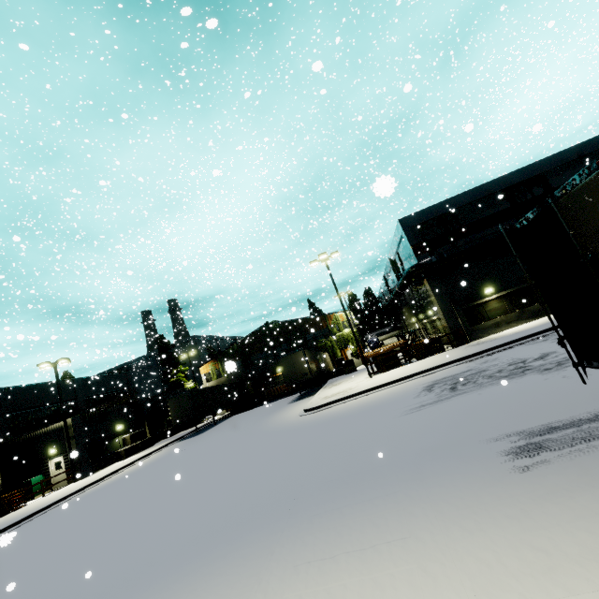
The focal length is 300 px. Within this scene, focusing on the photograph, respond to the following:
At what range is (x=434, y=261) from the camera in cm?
2253

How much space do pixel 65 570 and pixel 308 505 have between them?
6951 mm

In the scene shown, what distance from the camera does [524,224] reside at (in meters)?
5.46

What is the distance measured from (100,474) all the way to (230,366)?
1049 inches

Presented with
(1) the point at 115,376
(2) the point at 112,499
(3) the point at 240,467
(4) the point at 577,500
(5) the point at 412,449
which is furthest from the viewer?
(1) the point at 115,376

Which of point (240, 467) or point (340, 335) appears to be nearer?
point (240, 467)

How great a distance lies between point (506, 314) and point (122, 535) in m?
25.3

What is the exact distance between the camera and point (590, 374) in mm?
8148

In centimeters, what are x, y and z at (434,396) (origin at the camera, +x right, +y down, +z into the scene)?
(528, 378, 1169)

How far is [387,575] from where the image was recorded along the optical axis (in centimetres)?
385

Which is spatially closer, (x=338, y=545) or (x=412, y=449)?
(x=338, y=545)

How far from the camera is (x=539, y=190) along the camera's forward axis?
22828mm

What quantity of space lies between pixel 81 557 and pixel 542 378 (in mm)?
14356

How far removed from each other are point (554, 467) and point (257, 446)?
11.9 meters

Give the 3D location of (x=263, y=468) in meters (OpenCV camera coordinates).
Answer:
(-1.25, 5.87, 10.40)

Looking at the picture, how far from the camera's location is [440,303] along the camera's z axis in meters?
23.1

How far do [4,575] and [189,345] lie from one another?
56.3m

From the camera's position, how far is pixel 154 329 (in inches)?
2913

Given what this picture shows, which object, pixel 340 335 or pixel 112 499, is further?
pixel 340 335

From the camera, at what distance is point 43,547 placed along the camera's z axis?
10578mm

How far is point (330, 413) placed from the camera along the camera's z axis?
1580 cm

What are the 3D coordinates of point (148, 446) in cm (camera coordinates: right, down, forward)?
(-1520, 1483, 3012)

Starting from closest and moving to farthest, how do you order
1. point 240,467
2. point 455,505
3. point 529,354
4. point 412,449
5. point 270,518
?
point 455,505 < point 270,518 < point 412,449 < point 240,467 < point 529,354
